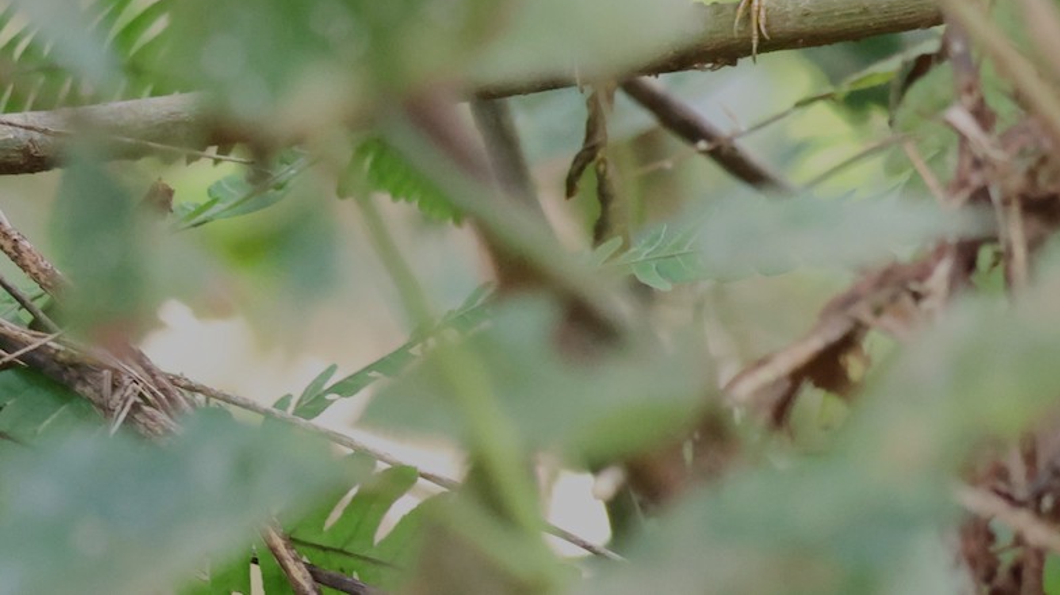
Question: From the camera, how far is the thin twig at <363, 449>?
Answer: The thin twig at <363, 449> has a depth from the camera of 615 mm.

